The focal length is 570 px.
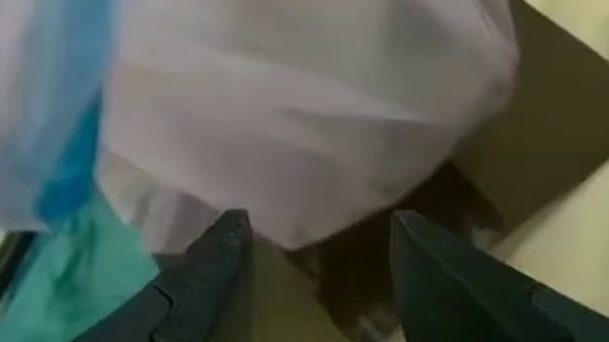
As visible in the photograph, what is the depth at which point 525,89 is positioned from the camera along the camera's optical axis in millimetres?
228

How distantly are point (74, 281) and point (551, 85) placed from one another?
0.430 m

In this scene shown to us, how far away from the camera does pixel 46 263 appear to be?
1.672 ft

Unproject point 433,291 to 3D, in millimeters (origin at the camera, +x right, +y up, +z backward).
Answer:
(18, -17, -84)

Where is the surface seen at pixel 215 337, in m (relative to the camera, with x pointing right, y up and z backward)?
(-0.011, -0.020, -0.069)

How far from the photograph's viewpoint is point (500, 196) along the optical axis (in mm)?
216

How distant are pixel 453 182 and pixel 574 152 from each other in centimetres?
4.5

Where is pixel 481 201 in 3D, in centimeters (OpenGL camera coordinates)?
(6.6, -1.1, -21.7)

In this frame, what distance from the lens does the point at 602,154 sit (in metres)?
0.214

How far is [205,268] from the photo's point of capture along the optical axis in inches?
3.09

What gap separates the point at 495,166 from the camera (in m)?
0.220

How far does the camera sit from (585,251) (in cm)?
42.3

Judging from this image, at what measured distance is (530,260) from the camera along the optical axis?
430mm

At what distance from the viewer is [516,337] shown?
6.4 cm

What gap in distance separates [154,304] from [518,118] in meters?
0.190

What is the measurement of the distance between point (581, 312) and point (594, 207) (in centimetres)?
40.4
